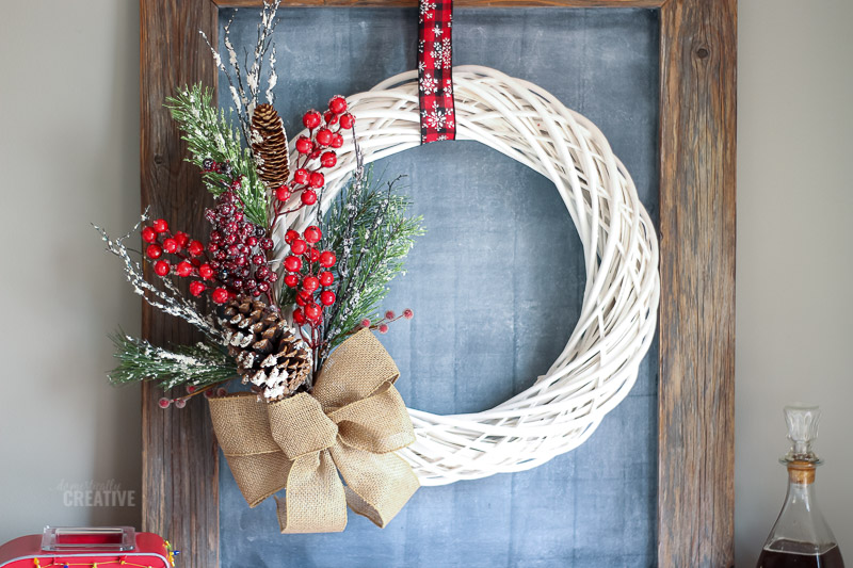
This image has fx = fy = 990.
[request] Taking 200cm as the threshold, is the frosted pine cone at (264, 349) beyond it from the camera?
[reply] no
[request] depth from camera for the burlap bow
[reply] 101.0cm
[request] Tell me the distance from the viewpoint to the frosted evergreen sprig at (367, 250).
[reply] 104.7cm
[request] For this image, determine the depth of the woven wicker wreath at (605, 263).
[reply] 110.8cm
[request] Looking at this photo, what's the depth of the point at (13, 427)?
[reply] 119.2cm
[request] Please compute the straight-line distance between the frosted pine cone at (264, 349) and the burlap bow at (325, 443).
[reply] 11.7cm
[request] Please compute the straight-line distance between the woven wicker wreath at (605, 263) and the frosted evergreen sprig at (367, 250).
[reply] 27.0cm
